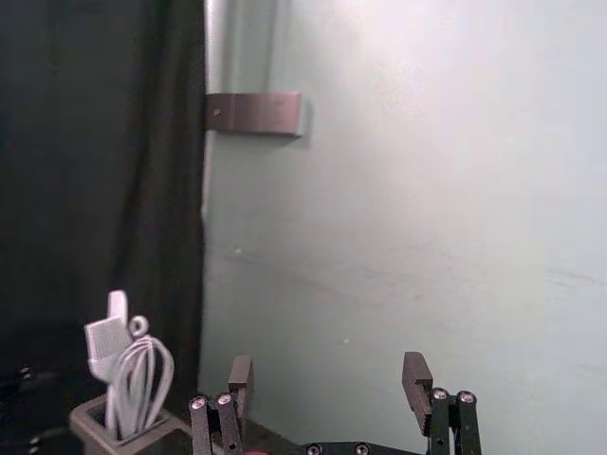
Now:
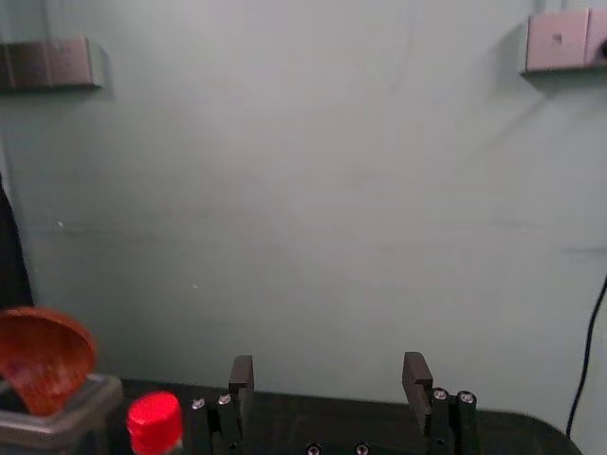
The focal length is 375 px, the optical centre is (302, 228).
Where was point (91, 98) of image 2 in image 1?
[290, 144]
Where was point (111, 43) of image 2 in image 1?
[319, 98]
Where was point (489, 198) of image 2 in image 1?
out of view
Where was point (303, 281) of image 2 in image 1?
[470, 372]
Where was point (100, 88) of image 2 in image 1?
[300, 137]
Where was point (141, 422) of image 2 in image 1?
out of view
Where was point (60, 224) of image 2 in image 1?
[239, 251]
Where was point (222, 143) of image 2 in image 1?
[408, 207]
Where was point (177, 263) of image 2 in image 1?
[336, 315]
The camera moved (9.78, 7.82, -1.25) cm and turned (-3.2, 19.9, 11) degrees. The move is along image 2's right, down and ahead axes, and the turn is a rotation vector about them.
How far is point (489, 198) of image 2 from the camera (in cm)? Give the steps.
In image 1: out of view, so can't triangulate
Depth by eye ≈ 71.8 cm
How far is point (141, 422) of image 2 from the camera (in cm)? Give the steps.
In image 1: out of view, so can't triangulate
Depth by eye ≈ 21.9 cm
